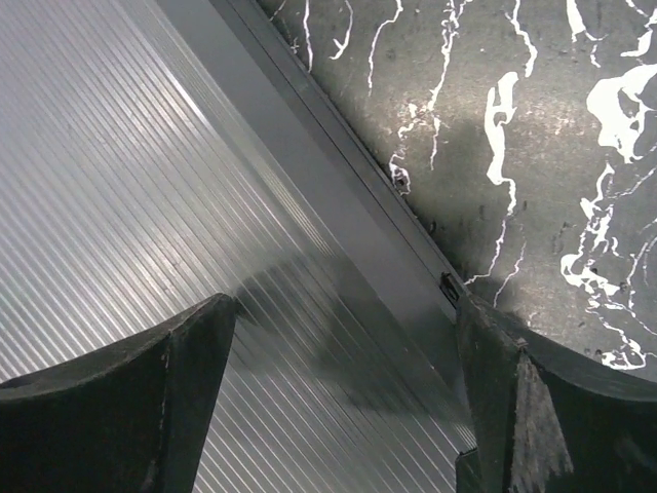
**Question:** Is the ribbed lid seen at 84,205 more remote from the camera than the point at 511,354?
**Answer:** Yes.

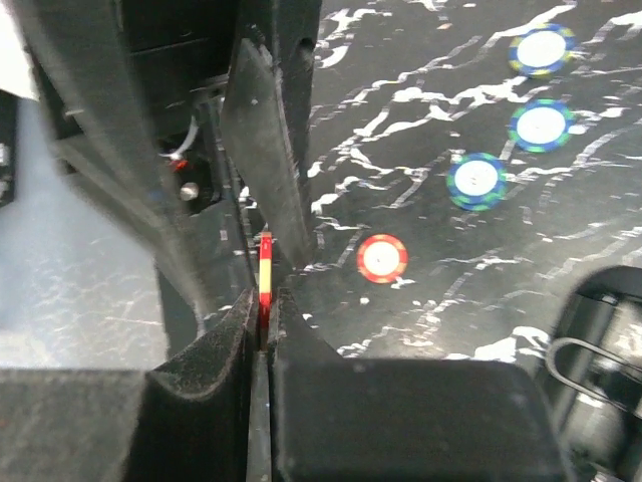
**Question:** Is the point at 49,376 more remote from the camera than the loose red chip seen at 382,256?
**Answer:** No.

